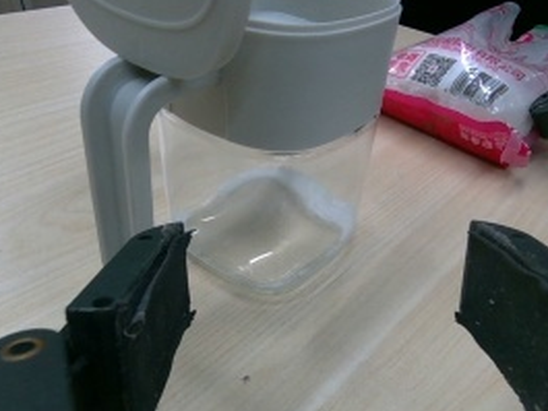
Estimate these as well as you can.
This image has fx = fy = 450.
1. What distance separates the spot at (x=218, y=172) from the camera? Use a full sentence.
From the viewpoint of this photo, the spot at (x=218, y=172) is 16.9 cm away.
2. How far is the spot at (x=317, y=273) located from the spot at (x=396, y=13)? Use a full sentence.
The real-world distance between the spot at (x=317, y=273) and the spot at (x=396, y=13) is approximately 10.4 cm.
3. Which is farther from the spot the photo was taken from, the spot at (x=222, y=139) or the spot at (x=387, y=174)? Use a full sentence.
Between the spot at (x=387, y=174) and the spot at (x=222, y=139), the one that lies farther from the camera is the spot at (x=387, y=174).
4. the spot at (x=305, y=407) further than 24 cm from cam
no
